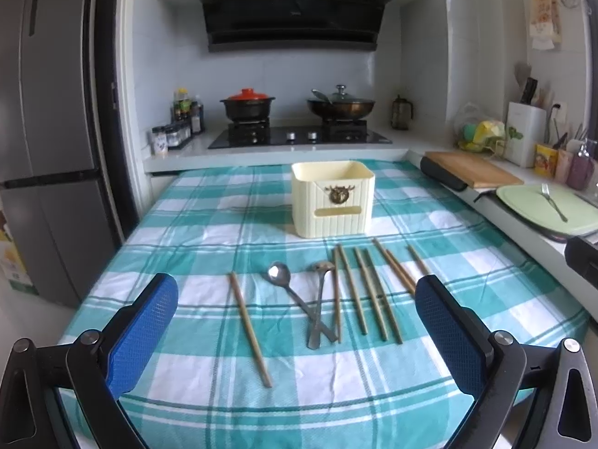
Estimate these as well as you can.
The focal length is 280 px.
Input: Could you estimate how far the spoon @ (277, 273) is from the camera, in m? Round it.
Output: roughly 0.45 metres
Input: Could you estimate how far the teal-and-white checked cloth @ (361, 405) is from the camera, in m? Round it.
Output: roughly 0.24 metres
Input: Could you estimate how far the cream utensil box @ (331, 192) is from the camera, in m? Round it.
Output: roughly 0.54 metres
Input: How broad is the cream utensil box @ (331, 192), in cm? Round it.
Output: roughly 16 centimetres
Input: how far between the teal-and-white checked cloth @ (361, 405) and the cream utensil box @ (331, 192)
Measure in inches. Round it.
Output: roughly 15 inches
